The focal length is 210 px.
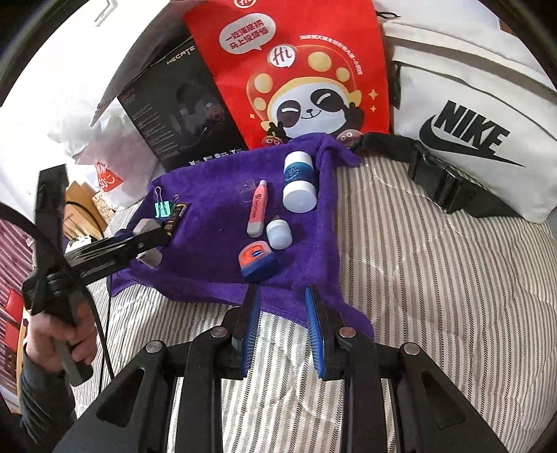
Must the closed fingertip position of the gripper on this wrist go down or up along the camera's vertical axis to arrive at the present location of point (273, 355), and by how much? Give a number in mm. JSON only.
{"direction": "down", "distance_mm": 65}

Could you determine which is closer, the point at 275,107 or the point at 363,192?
the point at 363,192

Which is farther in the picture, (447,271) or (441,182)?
(441,182)

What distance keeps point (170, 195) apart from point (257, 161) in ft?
0.623

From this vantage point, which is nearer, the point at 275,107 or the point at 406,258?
the point at 406,258

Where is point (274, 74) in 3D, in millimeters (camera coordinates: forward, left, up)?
(217, 11, 210)

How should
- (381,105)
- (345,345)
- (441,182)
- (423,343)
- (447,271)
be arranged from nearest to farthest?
1. (345,345)
2. (423,343)
3. (447,271)
4. (441,182)
5. (381,105)

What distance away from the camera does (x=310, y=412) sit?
0.125 m

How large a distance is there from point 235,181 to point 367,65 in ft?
0.827

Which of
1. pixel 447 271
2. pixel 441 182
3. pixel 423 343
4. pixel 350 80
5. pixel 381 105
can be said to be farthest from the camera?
pixel 381 105

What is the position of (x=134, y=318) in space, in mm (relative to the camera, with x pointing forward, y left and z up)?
(232, 208, -114)

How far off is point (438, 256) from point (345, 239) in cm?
9.8

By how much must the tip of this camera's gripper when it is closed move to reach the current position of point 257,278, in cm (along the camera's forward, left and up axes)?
(6.8, 2.5, -0.3)

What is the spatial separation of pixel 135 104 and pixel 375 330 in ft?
1.592

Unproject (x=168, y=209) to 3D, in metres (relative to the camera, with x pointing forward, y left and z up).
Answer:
(0.321, 0.191, 0.047)

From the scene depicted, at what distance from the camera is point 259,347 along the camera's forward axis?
17.1cm

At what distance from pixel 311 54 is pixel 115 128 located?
39.4 cm

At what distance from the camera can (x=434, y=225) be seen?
0.182 m

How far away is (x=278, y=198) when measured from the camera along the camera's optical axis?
0.866 ft

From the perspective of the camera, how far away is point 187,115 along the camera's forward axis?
29.5 centimetres

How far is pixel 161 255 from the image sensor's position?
274 millimetres

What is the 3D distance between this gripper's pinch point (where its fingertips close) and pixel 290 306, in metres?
0.028

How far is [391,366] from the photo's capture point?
0.063m

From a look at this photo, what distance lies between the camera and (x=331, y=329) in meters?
0.082

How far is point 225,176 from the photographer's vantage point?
32.3 cm

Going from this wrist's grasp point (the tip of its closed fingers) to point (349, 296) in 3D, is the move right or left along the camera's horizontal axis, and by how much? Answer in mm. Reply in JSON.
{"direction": "right", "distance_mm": 56}

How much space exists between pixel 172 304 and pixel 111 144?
341mm
